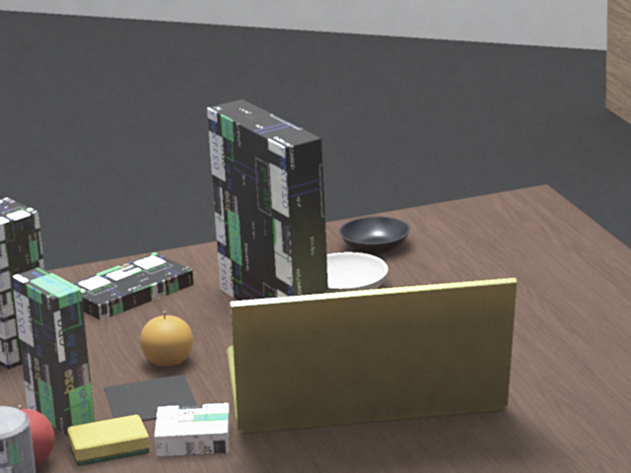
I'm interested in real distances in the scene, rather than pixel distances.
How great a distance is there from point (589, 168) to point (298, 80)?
1.136m

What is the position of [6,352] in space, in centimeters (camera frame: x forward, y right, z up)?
(248.7, -39.6, -14.8)

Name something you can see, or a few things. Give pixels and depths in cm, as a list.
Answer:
- sponge (108, 440): 225.9 cm
- laptop (372, 355): 224.7 cm

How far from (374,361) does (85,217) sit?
272.9 centimetres

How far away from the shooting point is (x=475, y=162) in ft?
16.824

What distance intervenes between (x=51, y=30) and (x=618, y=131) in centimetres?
209.3

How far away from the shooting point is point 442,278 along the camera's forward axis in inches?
106.23

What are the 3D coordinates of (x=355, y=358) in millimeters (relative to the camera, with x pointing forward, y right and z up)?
(2247, 46, -141)

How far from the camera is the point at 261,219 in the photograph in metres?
2.540

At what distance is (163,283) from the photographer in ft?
8.783

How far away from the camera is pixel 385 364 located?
2.259 metres

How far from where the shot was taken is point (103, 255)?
15.304ft

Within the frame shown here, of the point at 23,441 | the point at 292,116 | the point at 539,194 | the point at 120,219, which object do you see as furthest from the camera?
the point at 292,116

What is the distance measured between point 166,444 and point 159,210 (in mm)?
2682

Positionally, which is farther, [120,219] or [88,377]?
[120,219]

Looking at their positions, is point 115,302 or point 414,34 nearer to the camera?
point 115,302

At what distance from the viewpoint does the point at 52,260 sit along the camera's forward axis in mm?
4651

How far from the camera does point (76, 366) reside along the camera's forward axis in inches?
90.74
